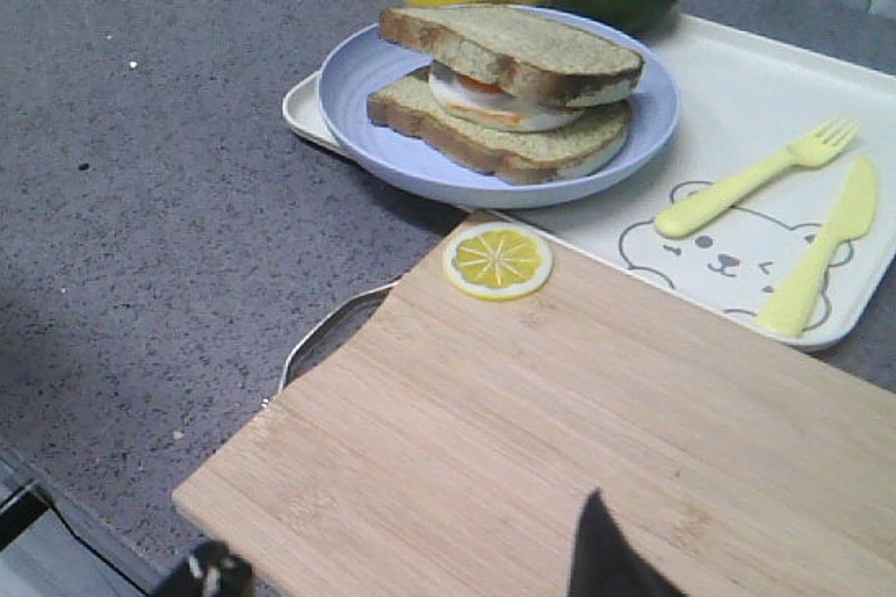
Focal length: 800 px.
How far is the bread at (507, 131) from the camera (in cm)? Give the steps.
Real span ≈ 15.6 cm
Edge pixels: (368, 108), (616, 150)
Apparent span = sqrt((616 - 368)^2 + (150 - 108)^2) = 252 px
Distance from the camera = focal length * real span / apparent span = 800 * 15.6 / 252 = 49.5 cm
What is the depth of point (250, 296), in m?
0.452
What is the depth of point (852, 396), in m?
0.370
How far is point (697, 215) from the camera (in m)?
0.462
